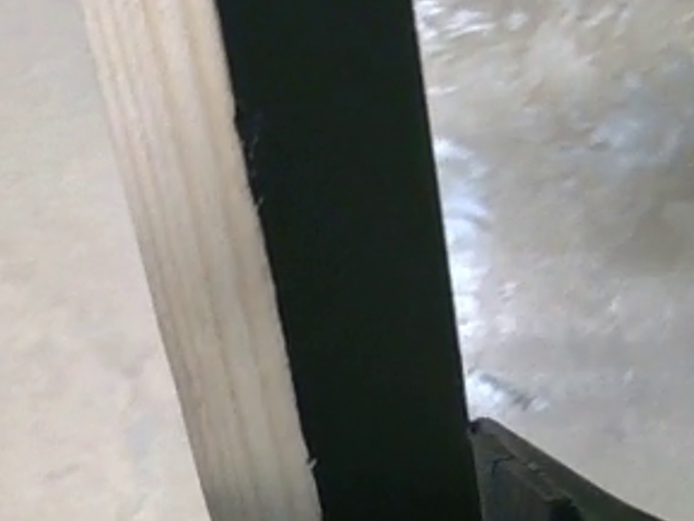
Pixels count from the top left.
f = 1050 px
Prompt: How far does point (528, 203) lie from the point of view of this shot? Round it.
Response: Around 17 centimeters

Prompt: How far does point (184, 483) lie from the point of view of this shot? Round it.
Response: Around 24 centimeters

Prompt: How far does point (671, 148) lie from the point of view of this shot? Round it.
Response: Around 16 centimeters

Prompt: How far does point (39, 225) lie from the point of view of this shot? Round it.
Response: Around 23 centimeters

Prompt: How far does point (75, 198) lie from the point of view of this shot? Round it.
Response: Around 22 centimeters

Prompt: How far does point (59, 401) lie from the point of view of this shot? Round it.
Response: Around 25 centimeters

